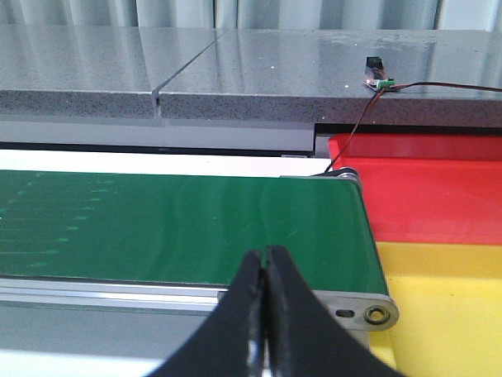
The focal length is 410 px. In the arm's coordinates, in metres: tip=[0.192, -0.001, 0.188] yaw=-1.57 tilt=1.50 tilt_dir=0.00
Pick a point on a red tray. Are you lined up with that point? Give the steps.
Red tray: at (446, 199)
Spot straight below the gripper: below the picture
Offset right in the picture: about 0.211 m
Offset up in the picture: about 0.337 m
Picture right, in the arm's axes = (cos(yaw), sin(yaw)) = (cos(-1.57), sin(-1.57)) = (0.001, -1.000)
Picture up, in the arm's axes = (-sin(yaw), cos(yaw)) = (1.000, 0.001)
Move = offset right * picture right + offset up * picture up = 0.211 * (0.001, -1.000) + 0.337 * (1.000, 0.001) = (0.337, -0.211) m
Goal = tip + move = (0.192, -0.001) + (0.337, -0.211) = (0.529, -0.212) m
Length of the move = sqrt(0.337^2 + (-0.211)^2) = 0.398 m
Lined up (within 0.02 m)? 0.398 >= 0.02, so no
